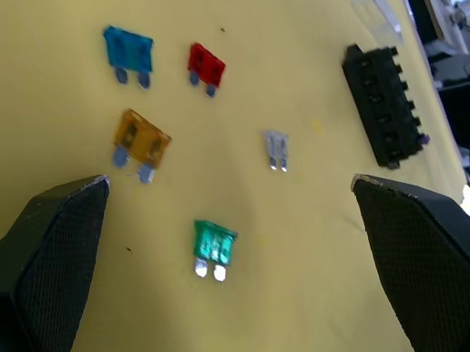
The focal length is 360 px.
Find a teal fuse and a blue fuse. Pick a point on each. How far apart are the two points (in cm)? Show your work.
Teal fuse: pixel (214, 241), depth ≈ 12.9 cm
Blue fuse: pixel (127, 48), depth ≈ 12.5 cm
Offset across the image ≈ 7.4 cm
Depth offset = 12.9 − 12.5 = 0.4 cm
Distance = √(offset across the image² + depth offset²) = √(7.4² + 0.4²) = 7.4 cm
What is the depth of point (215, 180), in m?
0.142
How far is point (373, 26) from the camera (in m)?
0.374
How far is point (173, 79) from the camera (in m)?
0.142
